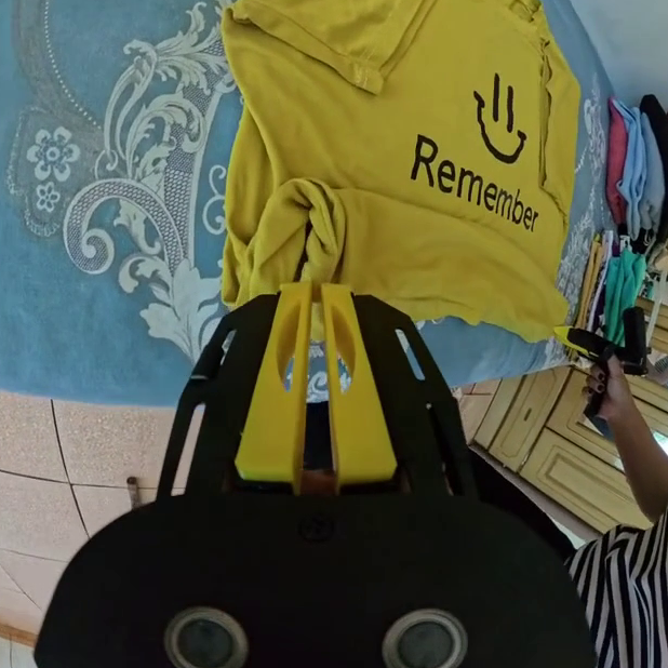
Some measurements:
Q: Find out if the spot at pixel (306, 59) is farther than 340 mm from the camera
A: No
B: Yes
A: A
Q: I want to know how far the spot at pixel (499, 317) is from the camera.
A: 3406 mm
B: 1675 mm
C: 405 mm
D: 824 mm
A: C
Q: How far does the camera sit from the spot at pixel (78, 204)?
A: 581 mm
B: 289 mm
C: 144 mm
D: 72 mm
A: C
Q: Length of the straight line joining the spot at pixel (499, 317) and the spot at pixel (215, 62)?
A: 695 mm
B: 448 mm
A: B
Q: Work out how far the spot at pixel (538, 484) is from the camera's viewpoint.
A: 1461 mm
B: 783 mm
A: A
